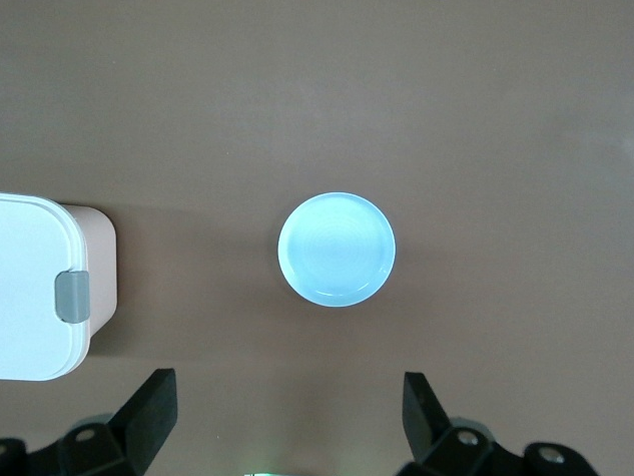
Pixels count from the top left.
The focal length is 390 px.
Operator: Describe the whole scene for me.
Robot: A round, light blue dish sits near the middle of a plain grey-brown surface. At the left edge is part of a white container with rounded corners and a grey tab. Two black gripper fingers reach in from the bottom corners.
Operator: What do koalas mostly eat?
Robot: Eucalyptus leaves
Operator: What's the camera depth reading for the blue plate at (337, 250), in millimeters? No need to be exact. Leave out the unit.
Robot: 620
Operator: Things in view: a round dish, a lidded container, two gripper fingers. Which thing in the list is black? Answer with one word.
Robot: Fingers
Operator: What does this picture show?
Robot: It shows a robot gripper's view of a light blue round dish and a white container on a plain surface.
